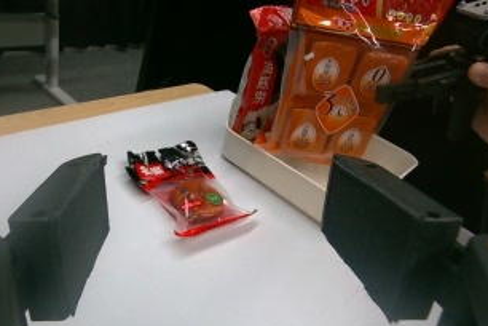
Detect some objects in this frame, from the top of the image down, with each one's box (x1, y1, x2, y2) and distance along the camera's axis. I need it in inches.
- orange snack package: [255, 0, 451, 165], 15.9 in
- red plastic snack bag: [228, 6, 292, 142], 18.4 in
- white plastic tray: [223, 129, 418, 222], 16.9 in
- red plastic snack bag: [126, 141, 255, 237], 16.8 in

